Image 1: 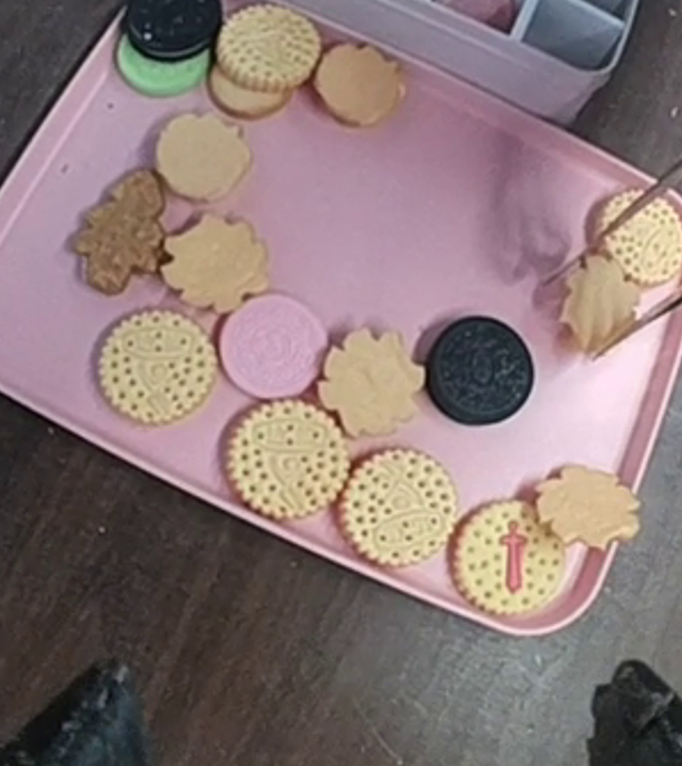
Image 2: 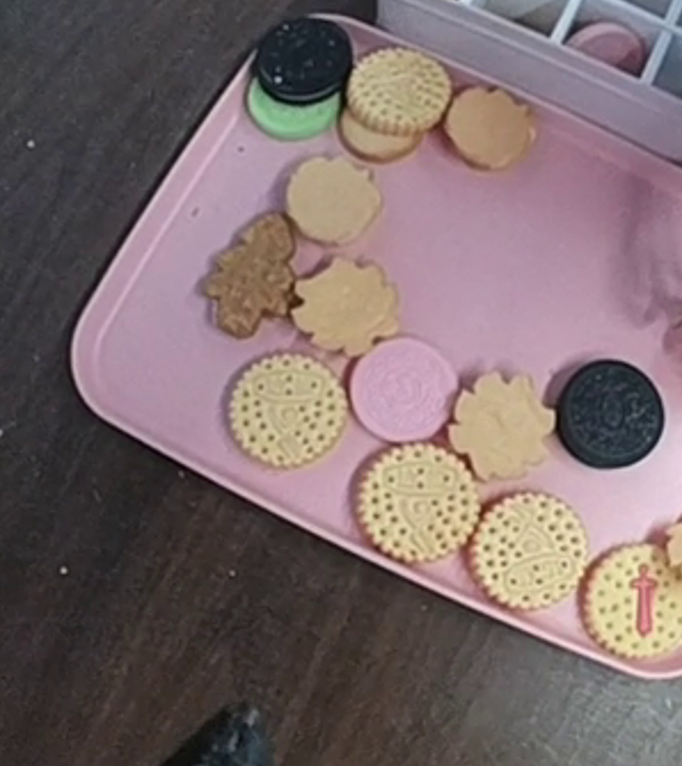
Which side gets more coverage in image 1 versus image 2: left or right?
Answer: right
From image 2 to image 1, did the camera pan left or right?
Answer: right
